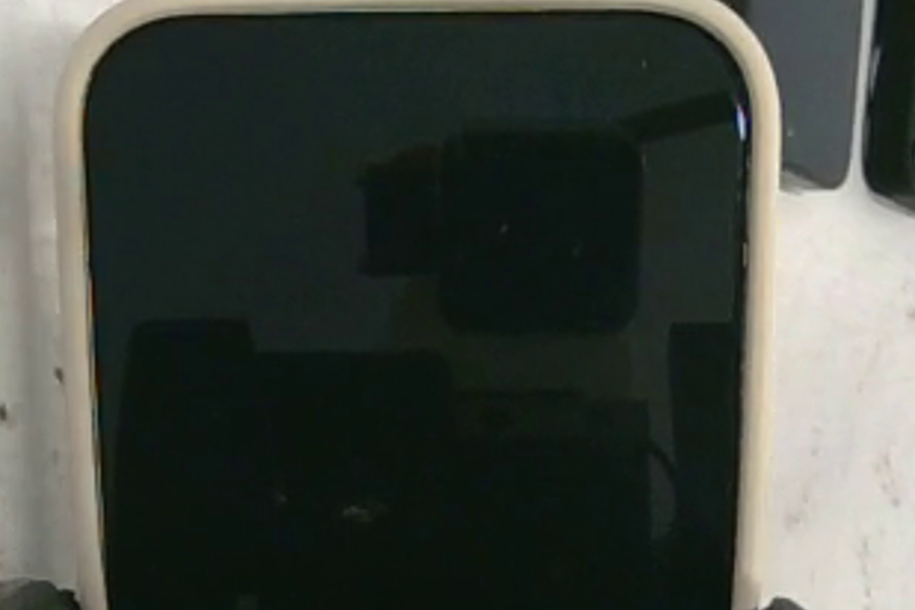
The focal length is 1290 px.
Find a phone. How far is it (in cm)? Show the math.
Position in the image: (419, 182)
Endpoints: (81, 572), (750, 572)
Size in pixels = 750 − 81 = 669 px
True size ≈ 7.2 cm
Depth = focal length × true size ÷ size in pixels = 1290 × 7.2 ÷ 669 = 13.9 cm
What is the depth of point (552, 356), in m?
0.135
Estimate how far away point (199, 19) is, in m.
0.129
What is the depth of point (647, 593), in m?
0.139
